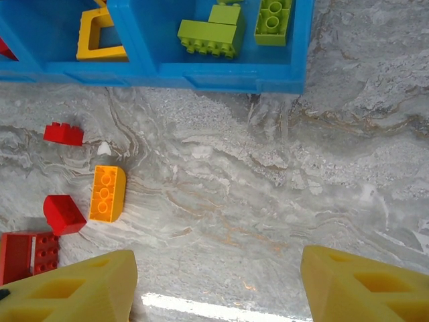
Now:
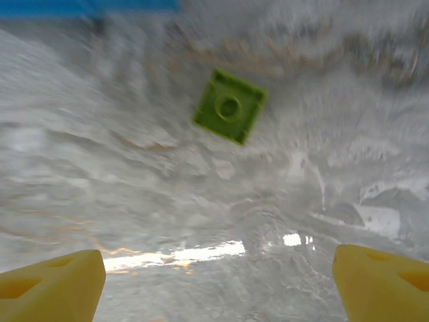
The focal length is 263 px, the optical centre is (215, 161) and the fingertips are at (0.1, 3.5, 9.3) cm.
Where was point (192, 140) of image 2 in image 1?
[296, 166]
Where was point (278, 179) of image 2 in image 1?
[352, 201]
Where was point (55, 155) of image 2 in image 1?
[213, 163]
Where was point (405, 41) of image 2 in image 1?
out of view
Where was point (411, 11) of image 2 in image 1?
out of view
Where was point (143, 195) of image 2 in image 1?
[259, 195]
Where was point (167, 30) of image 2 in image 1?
[292, 103]
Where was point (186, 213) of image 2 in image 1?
[284, 212]
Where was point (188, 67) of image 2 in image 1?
[301, 124]
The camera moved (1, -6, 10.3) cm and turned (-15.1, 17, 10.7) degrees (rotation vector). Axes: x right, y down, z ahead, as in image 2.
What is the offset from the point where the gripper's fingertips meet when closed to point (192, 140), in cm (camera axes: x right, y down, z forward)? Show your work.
Match in image 1: (296, 166)
Lens distortion: small
With the camera's turn undone = (296, 166) rotated by (15.1, -17, -10.7) degrees = (210, 89)
Shift in y = 89 - 140 = -51 px
Pixels from centre = 89 - 161 = -72 px
Depth = (focal length * move down - pixels from centre * move ahead) / shift = (263 * (-6) - (-72) * 10.3) / (-51) = (-1578 - (-741.6)) / (-51) = -836.4 / (-51) = 16.4 cm
Right of the camera = (x - centre x) * depth / focal length = (192 - 215) * 16.4 / 263 = -1.4 cm
Down from the camera = (y - centre y) * depth / focal length = (140 - 161) * 16.4 / 263 = -1.3 cm
From the fingertips = (right, down, depth) - fingertips = (-1.4, -1.3, 16.4) - (0.1, 3.5, 9.3) = (-1.5, -4.8, 7.1) cm
If I closed now, would that point be between the fingertips? no
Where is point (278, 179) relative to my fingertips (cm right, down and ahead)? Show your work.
Match in image 1: (352, 201)
Lens distortion: small
With the camera's turn undone = (352, 201) rotated by (15.1, -17, -10.7) degrees = (263, 114)
Shift in y = 114 - 179 = -65 px
Pixels from centre = 114 - 161 = -47 px
Depth = (focal length * move down - pixels from centre * move ahead) / shift = (263 * (-6) - (-47) * 10.3) / (-65) = (-1578 - (-484.1)) / (-65) = -1093.9 / (-65) = 16.8 cm
Right of the camera = (x - centre x) * depth / focal length = (278 - 215) * 16.8 / 263 = 4.0 cm
Down from the camera = (y - centre y) * depth / focal length = (179 - 161) * 16.8 / 263 = 1.1 cm
From the fingertips = (right, down, depth) - fingertips = (4.0, 1.1, 16.8) - (0.1, 3.5, 9.3) = (3.9, -2.4, 7.5) cm
If I closed now, would that point be between the fingertips? no
